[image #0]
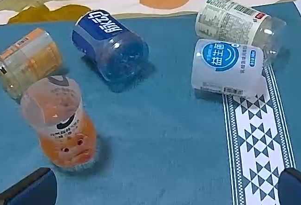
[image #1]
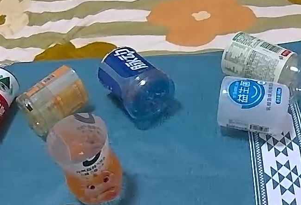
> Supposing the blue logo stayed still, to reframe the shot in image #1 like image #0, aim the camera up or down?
down
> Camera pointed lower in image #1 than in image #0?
no
